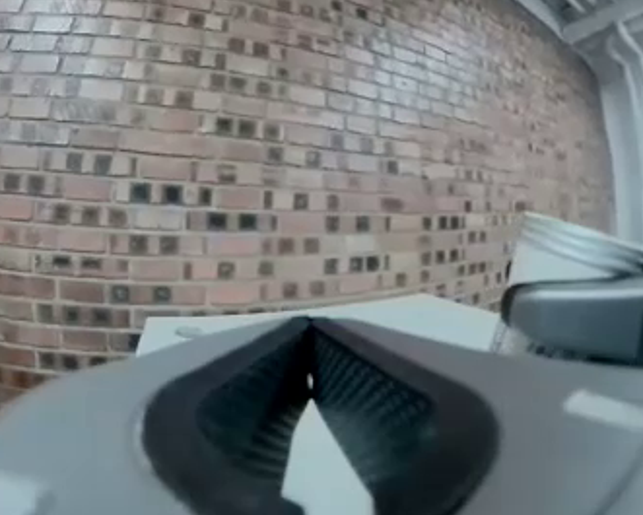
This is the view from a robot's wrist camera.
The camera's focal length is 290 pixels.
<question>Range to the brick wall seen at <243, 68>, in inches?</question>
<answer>23.6 inches.</answer>
